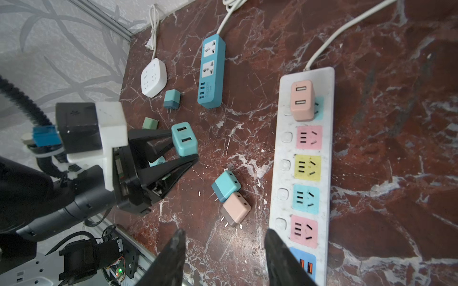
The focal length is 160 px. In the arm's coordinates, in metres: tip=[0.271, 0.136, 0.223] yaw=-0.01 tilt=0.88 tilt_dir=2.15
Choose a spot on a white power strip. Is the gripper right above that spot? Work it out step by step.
White power strip: pixel (299, 222)
Where the gripper would land: (288, 204)
Error right in the picture ≈ 0.013 m
Error up in the picture ≈ -0.023 m
Picture right, in the arm's axes = (cos(yaw), sin(yaw)) = (cos(-0.01), sin(-0.01)) = (1.000, -0.010)
Picture up, in the arm's axes = (-sin(yaw), cos(yaw)) = (0.010, 1.000)
Move = error right × picture right + error up × picture up = 0.013 × (1.000, -0.010) + (-0.023) × (0.010, 1.000) = (0.013, -0.023) m
New position = tip + move = (0.271, 0.136) + (0.013, -0.023) = (0.284, 0.113) m
Distance to move = √(0.013² + (-0.023)²) = 0.026 m
Lined up (within 0.02 m)? 0.026 ≥ 0.02, so no
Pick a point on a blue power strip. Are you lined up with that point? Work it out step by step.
Blue power strip: pixel (213, 47)
Where the gripper would land: (288, 204)
Error right in the picture ≈ -0.135 m
Error up in the picture ≈ 0.324 m
Picture right, in the arm's axes = (cos(yaw), sin(yaw)) = (cos(-0.01), sin(-0.01)) = (1.000, -0.010)
Picture up, in the arm's axes = (-sin(yaw), cos(yaw)) = (0.010, 1.000)
Move = error right × picture right + error up × picture up = -0.135 × (1.000, -0.010) + 0.324 × (0.010, 1.000) = (-0.132, 0.325) m
New position = tip + move = (0.271, 0.136) + (-0.132, 0.325) = (0.139, 0.461) m
Distance to move = √((-0.132)² + 0.325²) = 0.351 m
Lined up (within 0.02 m)? 0.351 ≥ 0.02, so no
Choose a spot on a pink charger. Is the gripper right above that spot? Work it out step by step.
Pink charger: pixel (303, 92)
Where the gripper would land: (288, 204)
Error right in the picture ≈ 0.042 m
Error up in the picture ≈ 0.137 m
Picture right, in the arm's axes = (cos(yaw), sin(yaw)) = (cos(-0.01), sin(-0.01)) = (1.000, -0.010)
Picture up, in the arm's axes = (-sin(yaw), cos(yaw)) = (0.010, 1.000)
Move = error right × picture right + error up × picture up = 0.042 × (1.000, -0.010) + 0.137 × (0.010, 1.000) = (0.043, 0.137) m
New position = tip + move = (0.271, 0.136) + (0.043, 0.137) = (0.314, 0.273) m
Distance to move = √(0.043² + 0.137²) = 0.144 m
Lined up (within 0.02 m)? 0.144 ≥ 0.02, so no
